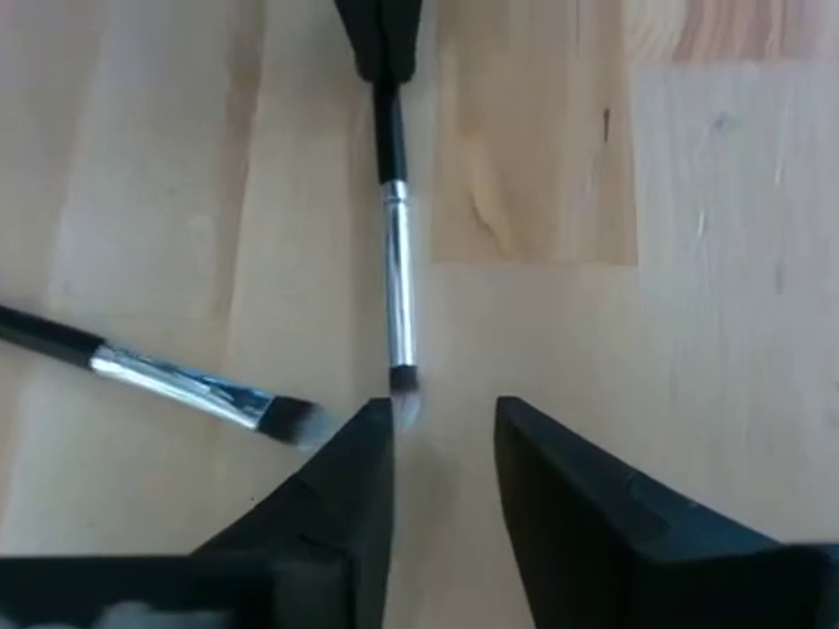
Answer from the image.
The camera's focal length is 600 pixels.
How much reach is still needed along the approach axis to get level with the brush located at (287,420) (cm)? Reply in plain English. The axial distance from the jaws to the brush located at (287,420) is 0.9 centimeters.
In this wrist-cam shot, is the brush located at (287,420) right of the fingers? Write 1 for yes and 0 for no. 0
